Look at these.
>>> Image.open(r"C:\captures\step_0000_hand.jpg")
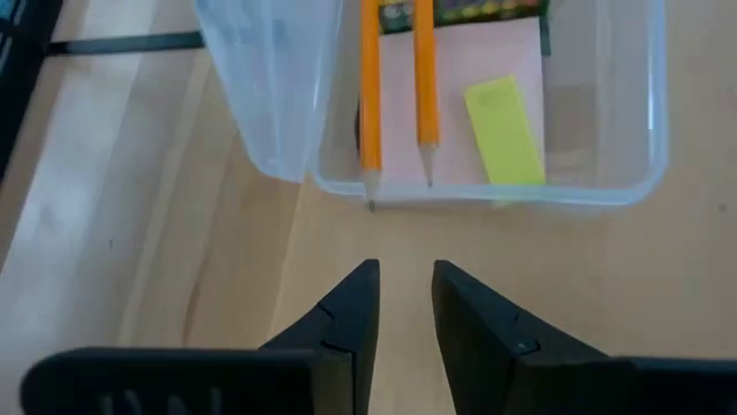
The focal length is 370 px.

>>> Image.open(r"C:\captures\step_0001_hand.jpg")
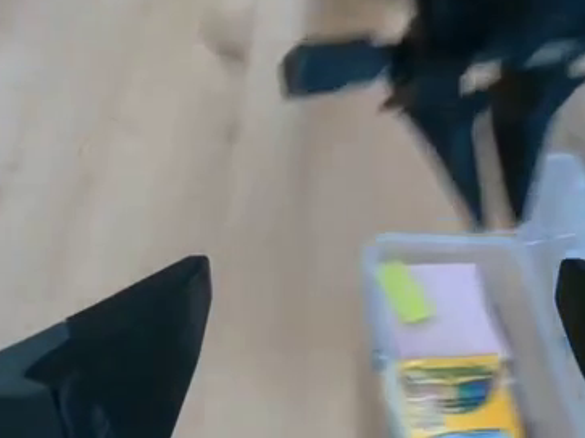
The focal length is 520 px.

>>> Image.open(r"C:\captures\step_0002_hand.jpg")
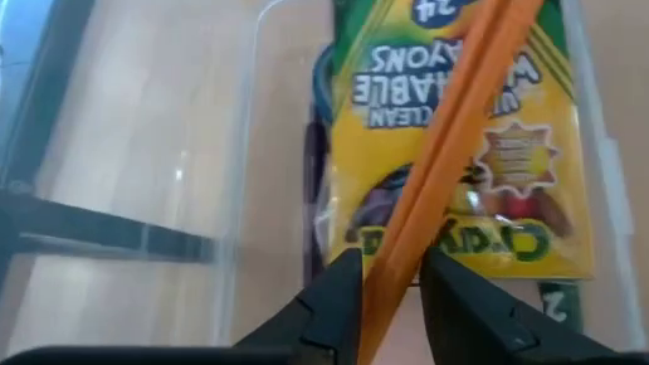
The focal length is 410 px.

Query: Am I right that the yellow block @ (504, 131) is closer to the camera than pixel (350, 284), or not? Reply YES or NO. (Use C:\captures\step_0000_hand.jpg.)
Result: NO
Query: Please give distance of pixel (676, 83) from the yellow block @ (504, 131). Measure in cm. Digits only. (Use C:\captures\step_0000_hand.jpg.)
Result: 7.3
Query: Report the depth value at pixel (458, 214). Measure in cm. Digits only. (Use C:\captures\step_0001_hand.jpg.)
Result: 43.2
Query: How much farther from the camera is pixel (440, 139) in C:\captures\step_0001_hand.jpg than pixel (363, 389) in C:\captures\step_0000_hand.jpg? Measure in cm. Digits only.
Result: 16.7
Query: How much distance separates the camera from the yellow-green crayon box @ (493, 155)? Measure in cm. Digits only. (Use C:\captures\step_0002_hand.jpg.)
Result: 11.0
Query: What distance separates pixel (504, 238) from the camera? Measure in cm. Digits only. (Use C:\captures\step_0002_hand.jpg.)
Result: 10.5
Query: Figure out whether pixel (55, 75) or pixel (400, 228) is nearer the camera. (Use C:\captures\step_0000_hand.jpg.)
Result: pixel (400, 228)
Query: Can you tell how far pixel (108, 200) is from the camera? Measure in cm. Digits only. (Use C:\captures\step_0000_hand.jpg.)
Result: 22.6
